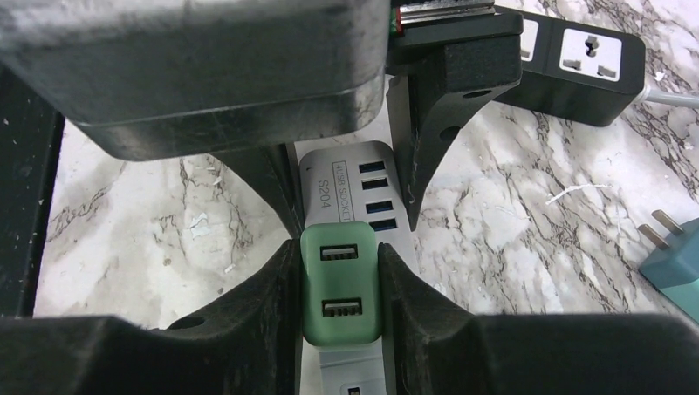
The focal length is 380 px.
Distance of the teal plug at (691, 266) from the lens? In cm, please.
about 17.4 centimeters
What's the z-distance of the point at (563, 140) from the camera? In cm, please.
about 23.4 centimeters
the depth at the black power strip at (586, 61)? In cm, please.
about 21.9 centimeters
